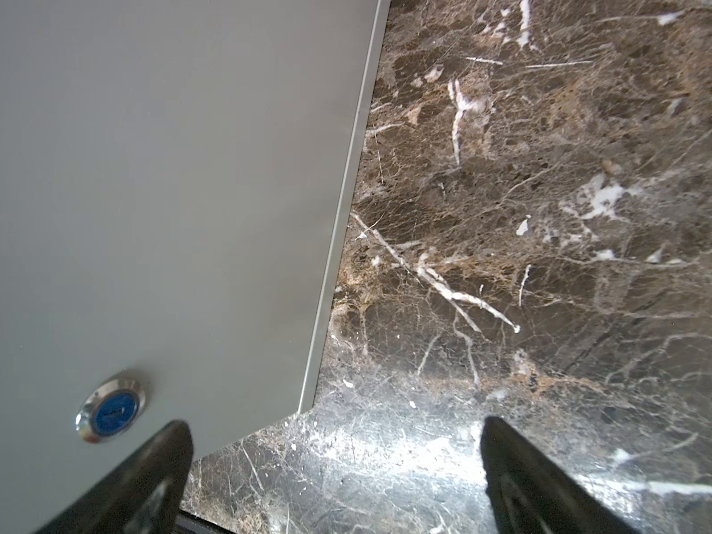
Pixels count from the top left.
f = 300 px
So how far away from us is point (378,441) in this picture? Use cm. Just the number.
24.9
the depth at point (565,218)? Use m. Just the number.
0.214
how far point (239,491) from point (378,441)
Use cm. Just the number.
17.1
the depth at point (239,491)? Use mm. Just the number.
303
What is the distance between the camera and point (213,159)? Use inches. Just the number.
6.1
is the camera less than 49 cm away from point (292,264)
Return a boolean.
true
